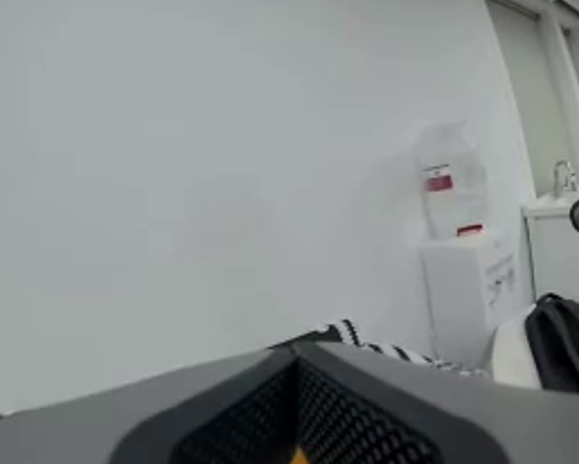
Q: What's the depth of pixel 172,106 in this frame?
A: 97.1 centimeters
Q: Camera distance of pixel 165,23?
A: 96.1 centimeters
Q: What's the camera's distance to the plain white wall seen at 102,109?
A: 87.5 centimeters
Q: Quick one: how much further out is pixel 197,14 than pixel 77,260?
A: 16.5 centimeters
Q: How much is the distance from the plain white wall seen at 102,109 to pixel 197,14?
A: 48.5 centimeters
